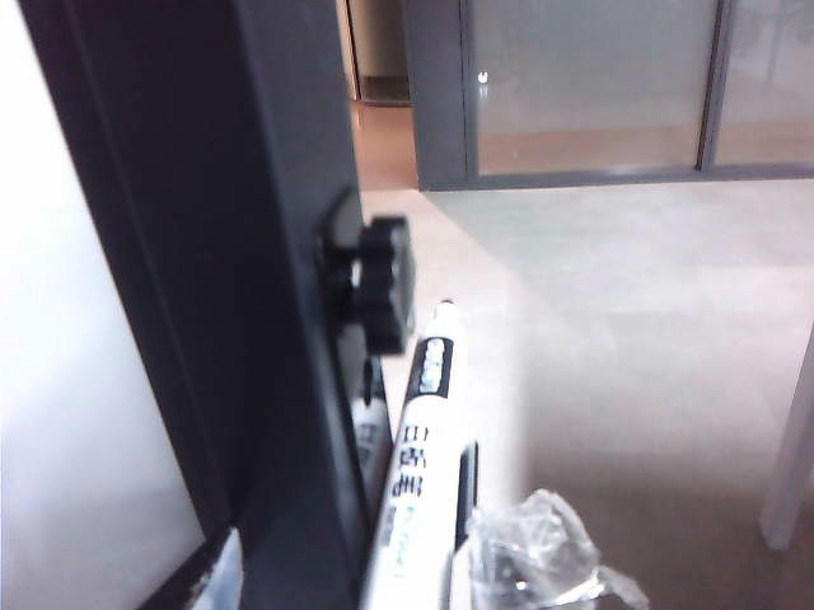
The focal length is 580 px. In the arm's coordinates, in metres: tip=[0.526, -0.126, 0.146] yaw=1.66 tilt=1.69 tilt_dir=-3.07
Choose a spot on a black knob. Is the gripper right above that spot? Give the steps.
Black knob: at (382, 285)
Spot straight below the gripper: (360, 528)
Gap right in the picture ≈ 0.008 m
Gap up in the picture ≈ 0.006 m
Picture right, in the arm's axes = (cos(yaw), sin(yaw)) = (cos(1.66), sin(1.66)) = (-0.089, 0.996)
Picture up, in the arm's axes = (-sin(yaw), cos(yaw)) = (-0.996, -0.089)
Move = gap right × picture right + gap up × picture up = 0.008 × (-0.089, 0.996) + 0.006 × (-0.996, -0.089) = (-0.007, 0.007) m
New position = tip + move = (0.526, -0.126) + (-0.007, 0.007) = (0.519, -0.119) m
Length of the move = √((-0.007)² + 0.007²) = 0.010 m
Lined up (within 0.02 m)? 0.010 < 0.02, so yes
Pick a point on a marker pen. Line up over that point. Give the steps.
Marker pen: at (413, 470)
Spot straight below the gripper: (360, 528)
Gap right in the picture ≈ 0.009 m
Gap up in the picture ≈ 0.018 m
Picture right, in the arm's axes = (cos(yaw), sin(yaw)) = (cos(1.66), sin(1.66)) = (-0.089, 0.996)
Picture up, in the arm's axes = (-sin(yaw), cos(yaw)) = (-0.996, -0.089)
Move = gap right × picture right + gap up × picture up = 0.009 × (-0.089, 0.996) + 0.018 × (-0.996, -0.089) = (-0.019, 0.007) m
New position = tip + move = (0.526, -0.126) + (-0.019, 0.007) = (0.507, -0.119) m
Length of the move = √((-0.019)² + 0.007²) = 0.02025 m
Lined up before moving (within 0.02 m)? 0.02025 ≥ 0.02, so no
